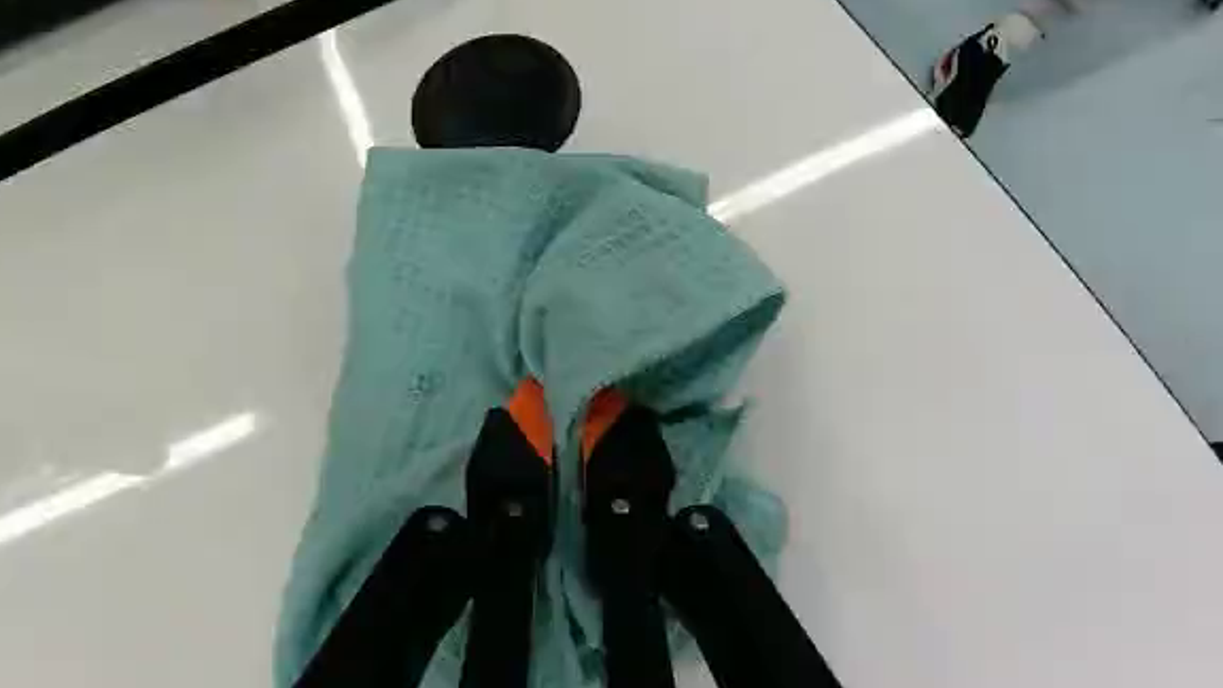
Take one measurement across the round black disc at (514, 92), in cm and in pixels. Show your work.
Physical size ≈ 8.9 cm
Edges: (417, 89), (581, 95)
Size in the image = √((581 − 417)² + (95 − 89)²) = 164 px
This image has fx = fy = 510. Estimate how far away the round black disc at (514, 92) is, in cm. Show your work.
Depth = focal length × physical size / size in the image = 510 × 8.9 / 164 = 27.7 cm
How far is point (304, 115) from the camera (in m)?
0.275
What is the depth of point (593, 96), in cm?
26.6
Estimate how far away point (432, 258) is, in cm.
19.4
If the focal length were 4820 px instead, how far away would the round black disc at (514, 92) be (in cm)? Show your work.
Depth = focal length × physical size / size in the image = 4820 × 8.9 / 164 = 261.6 cm
